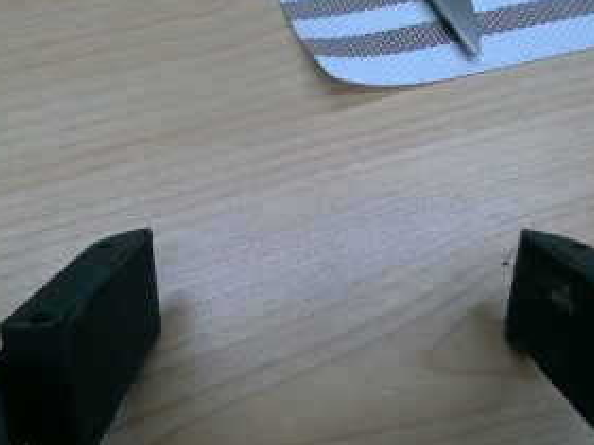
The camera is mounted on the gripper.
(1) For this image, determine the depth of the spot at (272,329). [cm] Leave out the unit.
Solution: 10.5
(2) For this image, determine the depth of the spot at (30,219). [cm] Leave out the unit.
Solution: 11.7
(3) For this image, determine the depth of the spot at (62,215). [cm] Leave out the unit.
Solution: 11.8
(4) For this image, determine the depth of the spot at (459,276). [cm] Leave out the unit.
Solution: 11.2
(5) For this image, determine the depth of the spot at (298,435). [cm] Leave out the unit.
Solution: 9.4
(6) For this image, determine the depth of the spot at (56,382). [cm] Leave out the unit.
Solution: 6.3
